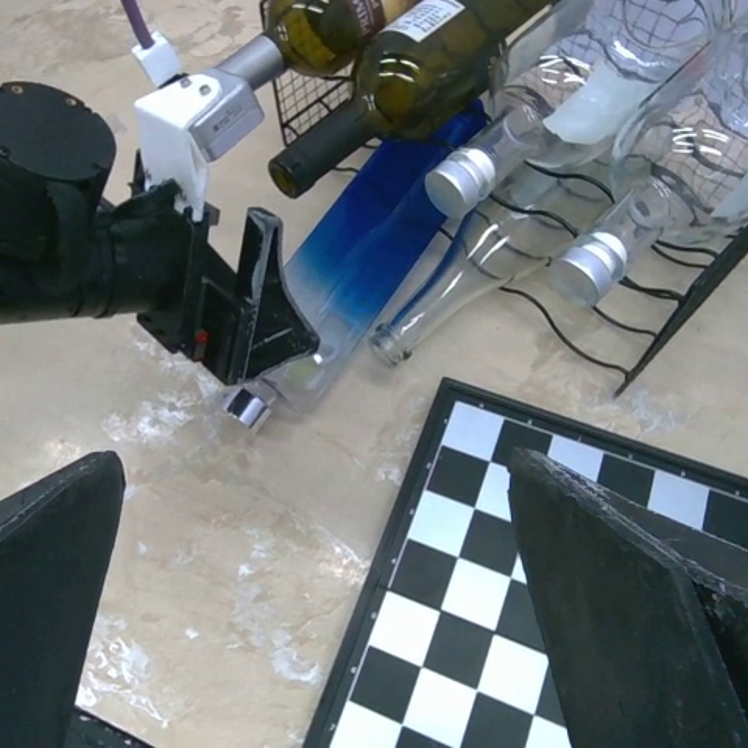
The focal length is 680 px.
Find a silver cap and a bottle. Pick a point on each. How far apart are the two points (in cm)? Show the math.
Silver cap: at (588, 271), depth ≈ 36.1 cm
Bottle: at (744, 116), depth ≈ 37.3 cm
Difference across the image ≈ 12.9 cm
Depth difference = 37.3 − 36.1 = 1.2 cm
Total distance = √(difference across the image² + depth difference²) = √(12.9² + 1.2²) = 13.0 cm
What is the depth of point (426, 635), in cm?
42.9
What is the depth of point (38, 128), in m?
0.28
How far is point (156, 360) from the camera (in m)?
0.55
